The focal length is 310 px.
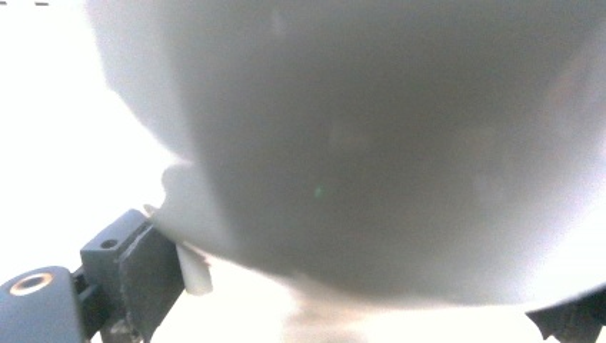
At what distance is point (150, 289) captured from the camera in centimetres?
7.2

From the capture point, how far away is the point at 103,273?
6.5cm
